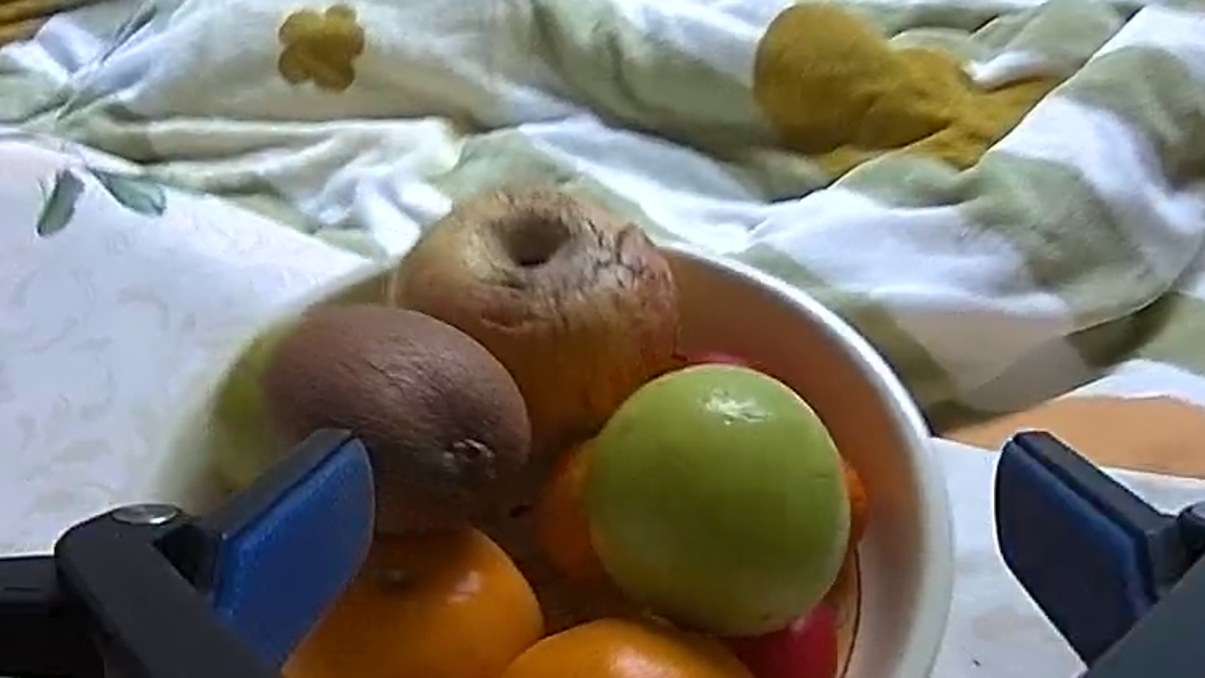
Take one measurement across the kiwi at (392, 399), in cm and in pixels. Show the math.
Real span: about 5.8 cm
Opposite edges: (306, 316), (508, 512)
Span in the image = sqrt((508 - 306)^2 + (512 - 316)^2) = 281 px
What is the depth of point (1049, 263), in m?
0.54
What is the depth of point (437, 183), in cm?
70.3
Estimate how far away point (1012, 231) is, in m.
0.54
